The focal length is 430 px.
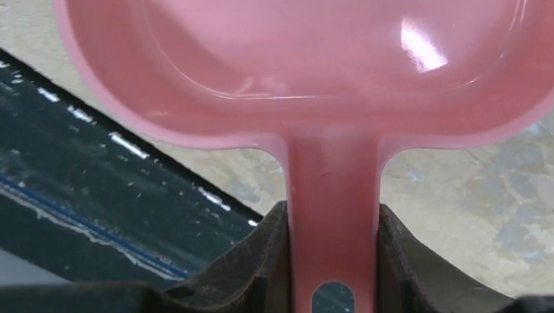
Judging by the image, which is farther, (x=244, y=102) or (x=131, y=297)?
(x=244, y=102)

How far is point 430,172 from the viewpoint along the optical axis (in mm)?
188

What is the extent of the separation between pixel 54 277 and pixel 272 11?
8.35 inches

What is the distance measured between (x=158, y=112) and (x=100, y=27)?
0.027 metres

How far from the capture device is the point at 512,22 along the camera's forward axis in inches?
4.85

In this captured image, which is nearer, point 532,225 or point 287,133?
point 287,133

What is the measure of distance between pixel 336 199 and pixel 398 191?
0.092 meters

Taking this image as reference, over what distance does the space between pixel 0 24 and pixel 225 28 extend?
3.83 inches

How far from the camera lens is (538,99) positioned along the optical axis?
0.342ft

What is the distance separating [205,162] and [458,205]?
12.2 cm

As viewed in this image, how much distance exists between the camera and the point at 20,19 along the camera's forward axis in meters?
0.176

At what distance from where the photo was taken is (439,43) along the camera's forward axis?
0.427 feet

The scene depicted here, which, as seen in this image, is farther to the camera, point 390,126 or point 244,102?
point 244,102

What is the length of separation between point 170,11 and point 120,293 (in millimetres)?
117

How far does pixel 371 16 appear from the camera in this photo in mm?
130

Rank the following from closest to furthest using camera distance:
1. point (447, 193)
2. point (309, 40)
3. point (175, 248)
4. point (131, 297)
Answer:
point (131, 297), point (309, 40), point (447, 193), point (175, 248)

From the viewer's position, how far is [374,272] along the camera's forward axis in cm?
12.1

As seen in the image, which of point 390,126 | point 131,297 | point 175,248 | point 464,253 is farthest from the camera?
point 175,248

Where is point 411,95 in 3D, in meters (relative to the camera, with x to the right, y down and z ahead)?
(0.045, -0.021, 0.139)

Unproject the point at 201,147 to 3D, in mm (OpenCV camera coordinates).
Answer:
(-19, -2, 119)

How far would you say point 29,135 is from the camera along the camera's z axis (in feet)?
0.677

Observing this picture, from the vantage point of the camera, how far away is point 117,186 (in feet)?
0.713

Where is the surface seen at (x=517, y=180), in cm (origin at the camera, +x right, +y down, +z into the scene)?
(11.1, 1.1, 18.3)
